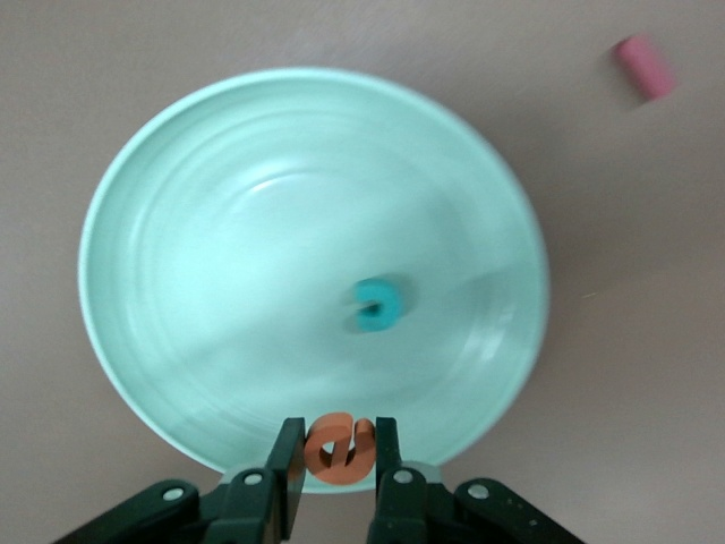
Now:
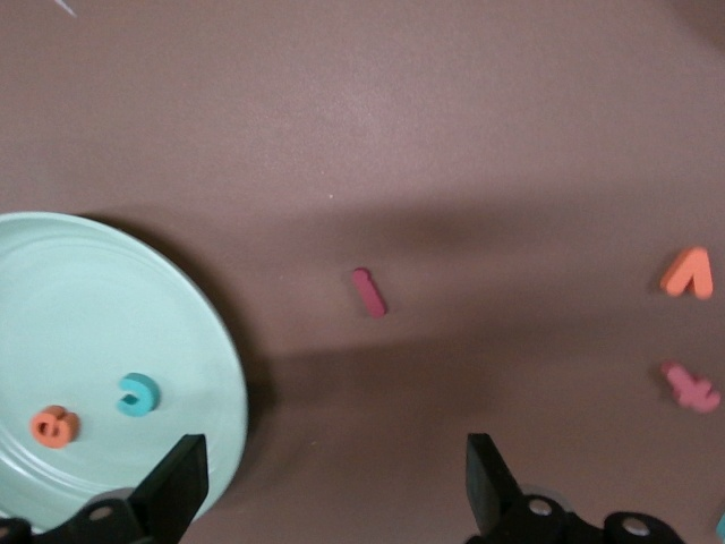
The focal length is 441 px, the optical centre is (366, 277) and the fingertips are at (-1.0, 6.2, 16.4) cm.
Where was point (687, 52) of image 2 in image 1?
out of view
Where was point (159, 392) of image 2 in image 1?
[407, 291]
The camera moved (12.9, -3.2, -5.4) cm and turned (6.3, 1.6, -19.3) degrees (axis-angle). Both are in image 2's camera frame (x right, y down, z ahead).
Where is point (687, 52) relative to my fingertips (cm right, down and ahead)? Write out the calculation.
In image 1: out of view, so can't triangulate
Estimated depth: about 20.0 cm
Right of the camera: about 14.7 cm
Down from the camera: about -10.3 cm
From the fingertips = (right, down, depth) - fingertips = (14.7, -10.3, 20.0) - (-1.0, 6.2, 16.4) = (15.7, -16.5, 3.6) cm
Between the fingers? no
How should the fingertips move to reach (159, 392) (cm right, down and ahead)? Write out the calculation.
In image 1: (407, 291)
Lens distortion: small
Without the rotation = (407, 291) rotated by (-6.3, -1.6, 19.3) degrees = (380, 350)
Parallax in x = 380 - 159 = 221 px
Pixels from centre = 380 - 366 = 14 px
Depth = (focal length * move right - pixels from centre * move ahead) / parallax = (441 * 12.9 - 14 * (-5.4)) / 221 = (5688.9 - (-75.6)) / 221 = 5764.5 / 221 = 26.1 cm
Right of the camera: about -12.4 cm
Down from the camera: about 6.9 cm
From the fingertips = (right, down, depth) - fingertips = (-12.4, 6.9, 26.1) - (-1.0, 6.2, 16.4) = (-11.4, 0.7, 9.7) cm
Between the fingers? no
